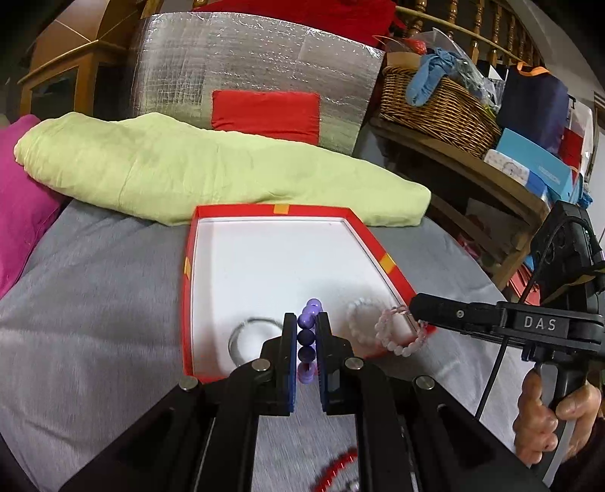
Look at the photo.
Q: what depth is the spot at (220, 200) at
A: ~341mm
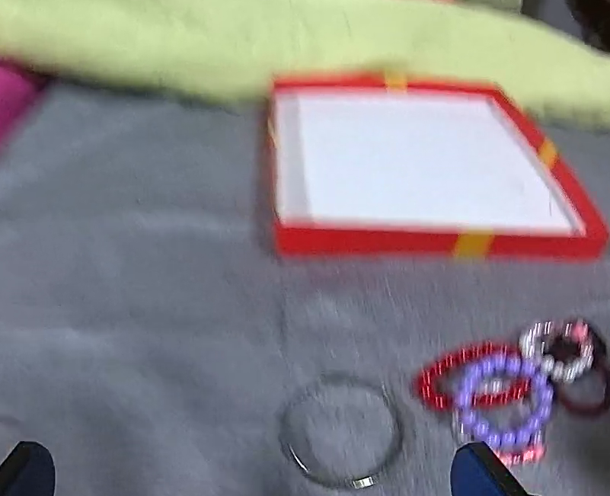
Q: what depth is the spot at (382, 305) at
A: ~291mm
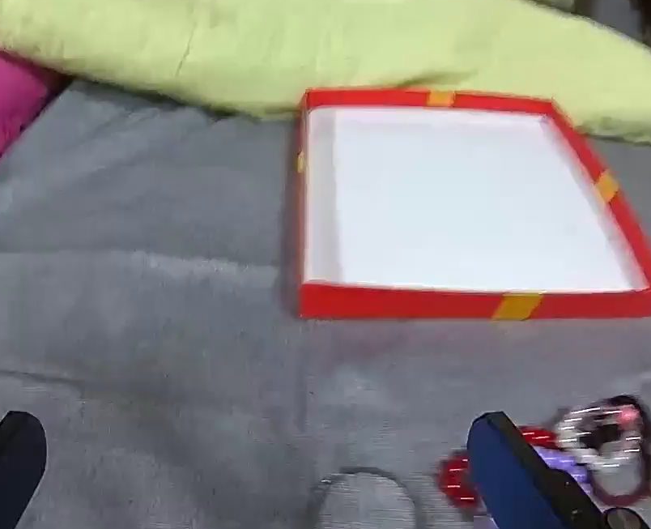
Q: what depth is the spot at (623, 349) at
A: ~297mm
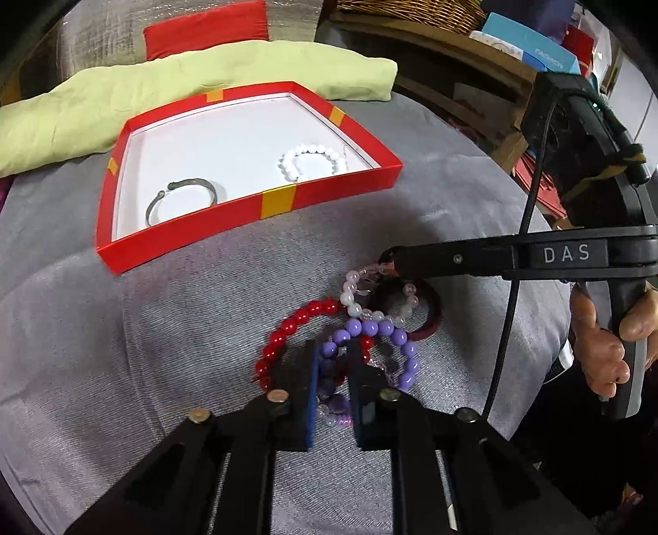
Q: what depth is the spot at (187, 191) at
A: ~181mm
